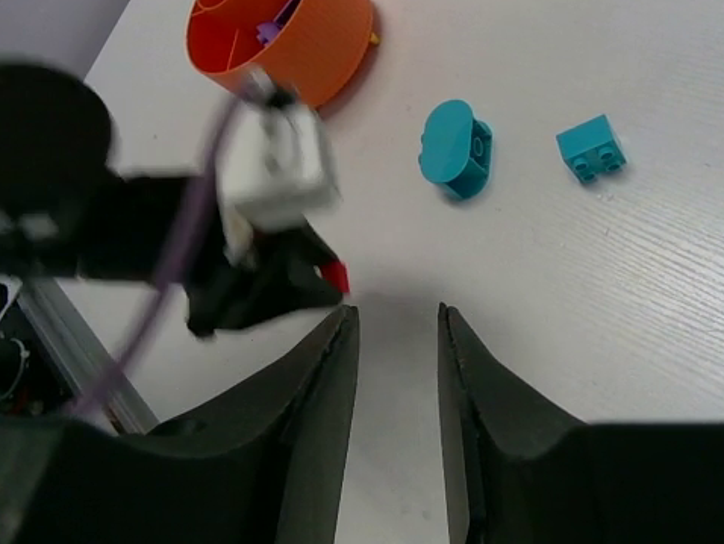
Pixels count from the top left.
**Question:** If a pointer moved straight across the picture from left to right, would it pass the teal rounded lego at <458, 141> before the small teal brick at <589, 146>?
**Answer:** yes

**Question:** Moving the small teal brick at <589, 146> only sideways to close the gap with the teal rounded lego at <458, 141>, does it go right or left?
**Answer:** left

